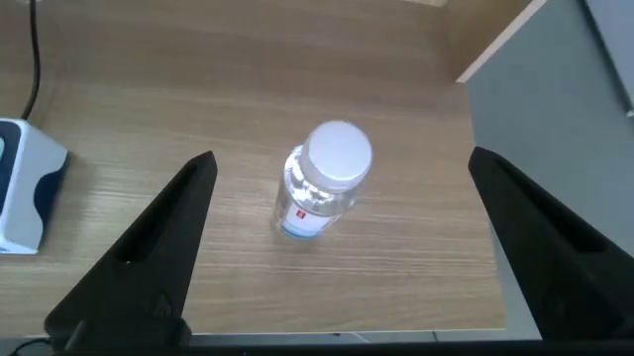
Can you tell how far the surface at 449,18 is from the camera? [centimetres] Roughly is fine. 48 centimetres
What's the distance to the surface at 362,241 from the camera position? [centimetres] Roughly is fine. 37 centimetres
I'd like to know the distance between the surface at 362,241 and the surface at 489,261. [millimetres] 164 millimetres
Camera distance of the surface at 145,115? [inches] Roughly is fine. 15 inches
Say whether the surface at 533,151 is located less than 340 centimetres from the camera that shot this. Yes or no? yes
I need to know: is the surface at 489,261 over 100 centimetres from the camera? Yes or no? no
